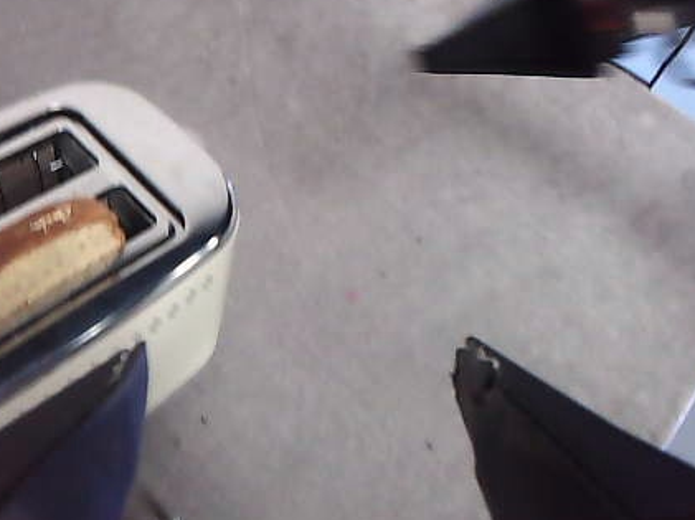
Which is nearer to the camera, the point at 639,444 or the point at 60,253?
the point at 639,444

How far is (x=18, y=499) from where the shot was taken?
8.4 cm

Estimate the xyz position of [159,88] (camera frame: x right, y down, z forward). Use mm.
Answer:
(-182, -167, 710)

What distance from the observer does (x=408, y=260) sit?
659 mm

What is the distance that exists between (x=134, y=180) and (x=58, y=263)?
0.307 ft

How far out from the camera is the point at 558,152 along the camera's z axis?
2.539 ft

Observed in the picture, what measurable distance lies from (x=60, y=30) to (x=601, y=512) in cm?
75.3

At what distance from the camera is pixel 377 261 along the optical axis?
65.2cm

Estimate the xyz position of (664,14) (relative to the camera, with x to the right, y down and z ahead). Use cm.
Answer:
(13.3, -10.4, 32.0)

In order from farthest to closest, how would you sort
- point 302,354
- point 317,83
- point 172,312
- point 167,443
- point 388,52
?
point 388,52 > point 317,83 > point 302,354 > point 167,443 > point 172,312

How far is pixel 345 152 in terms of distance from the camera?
716mm

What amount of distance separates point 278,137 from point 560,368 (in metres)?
0.325

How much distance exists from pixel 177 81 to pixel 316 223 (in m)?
0.208

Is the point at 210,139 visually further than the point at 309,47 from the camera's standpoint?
No

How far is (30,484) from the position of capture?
86 millimetres

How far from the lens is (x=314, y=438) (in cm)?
55.2

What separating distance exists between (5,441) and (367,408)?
491 mm

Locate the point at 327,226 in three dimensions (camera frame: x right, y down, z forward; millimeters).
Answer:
(-18, -29, 662)

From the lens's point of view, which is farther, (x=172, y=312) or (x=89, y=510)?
(x=172, y=312)

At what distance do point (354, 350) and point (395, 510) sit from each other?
12.3cm

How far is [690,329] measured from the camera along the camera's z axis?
68.0 centimetres

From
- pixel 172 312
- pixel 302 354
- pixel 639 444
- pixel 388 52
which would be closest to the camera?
pixel 639 444

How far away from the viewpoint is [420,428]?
573mm
